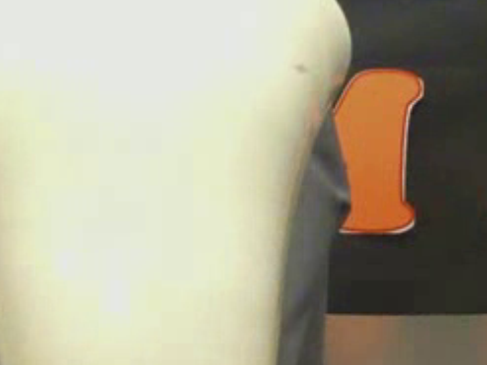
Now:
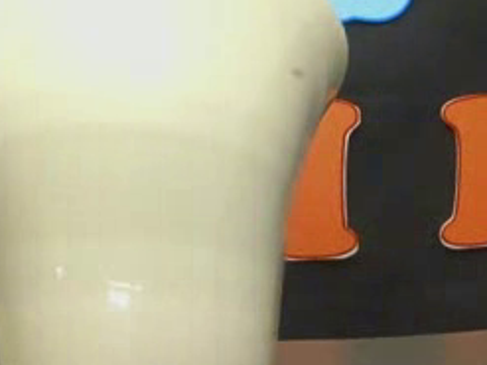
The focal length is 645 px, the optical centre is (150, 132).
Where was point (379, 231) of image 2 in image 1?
[435, 208]
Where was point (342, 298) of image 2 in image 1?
[399, 273]
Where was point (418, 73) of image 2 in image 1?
[481, 48]
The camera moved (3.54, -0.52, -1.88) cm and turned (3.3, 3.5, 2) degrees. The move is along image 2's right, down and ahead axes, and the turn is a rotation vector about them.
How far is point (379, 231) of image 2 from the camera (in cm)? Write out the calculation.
Same point in image 1: (435, 208)
Lens distortion: too large to triangulate
Depth ≈ 107.8 cm
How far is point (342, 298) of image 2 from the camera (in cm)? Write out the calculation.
Same point in image 1: (399, 273)
Lens distortion: too large to triangulate
Depth ≈ 108.0 cm
